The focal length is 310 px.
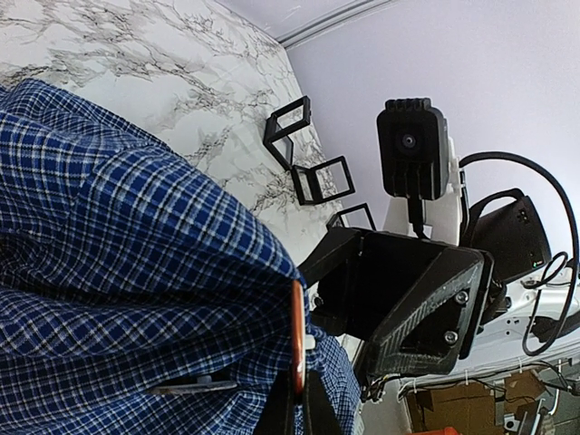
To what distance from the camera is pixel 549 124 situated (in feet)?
1.693

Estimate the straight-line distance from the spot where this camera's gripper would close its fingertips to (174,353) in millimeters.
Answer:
60

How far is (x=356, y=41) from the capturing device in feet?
2.174

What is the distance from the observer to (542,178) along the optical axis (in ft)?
1.793

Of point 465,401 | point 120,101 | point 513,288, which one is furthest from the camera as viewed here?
point 465,401

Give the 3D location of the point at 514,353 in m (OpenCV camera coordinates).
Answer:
(0.585, 0.350, 0.624)

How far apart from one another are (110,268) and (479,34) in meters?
0.818

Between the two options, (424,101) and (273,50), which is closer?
(424,101)

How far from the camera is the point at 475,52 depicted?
55.7 cm

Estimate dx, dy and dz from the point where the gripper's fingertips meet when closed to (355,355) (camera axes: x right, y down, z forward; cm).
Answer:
(11.2, 19.9, 44.5)

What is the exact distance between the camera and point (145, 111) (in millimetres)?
255

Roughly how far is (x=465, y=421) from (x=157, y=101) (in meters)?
2.730

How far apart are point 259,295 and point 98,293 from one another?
73 mm

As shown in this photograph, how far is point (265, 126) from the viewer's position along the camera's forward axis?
47.5 cm

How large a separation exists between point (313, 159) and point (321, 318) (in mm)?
496

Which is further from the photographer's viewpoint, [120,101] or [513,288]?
[513,288]

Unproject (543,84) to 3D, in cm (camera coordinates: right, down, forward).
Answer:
(57.9, -32.4, 50.3)

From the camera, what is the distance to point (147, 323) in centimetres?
11.0

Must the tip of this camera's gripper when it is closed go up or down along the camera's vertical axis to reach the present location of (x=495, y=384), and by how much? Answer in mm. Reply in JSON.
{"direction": "down", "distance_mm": 402}

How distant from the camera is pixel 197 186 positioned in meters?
0.103

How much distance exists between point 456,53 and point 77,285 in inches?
31.11

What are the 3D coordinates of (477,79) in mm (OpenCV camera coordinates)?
(420, -334, 571)

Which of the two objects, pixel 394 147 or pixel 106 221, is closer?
pixel 106 221

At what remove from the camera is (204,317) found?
120mm

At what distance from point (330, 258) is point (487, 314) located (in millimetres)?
190

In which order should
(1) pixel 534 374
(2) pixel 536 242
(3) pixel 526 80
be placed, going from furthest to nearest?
1. (1) pixel 534 374
2. (3) pixel 526 80
3. (2) pixel 536 242

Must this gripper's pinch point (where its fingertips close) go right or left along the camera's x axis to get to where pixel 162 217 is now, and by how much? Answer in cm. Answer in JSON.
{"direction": "left", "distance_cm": 4.5}
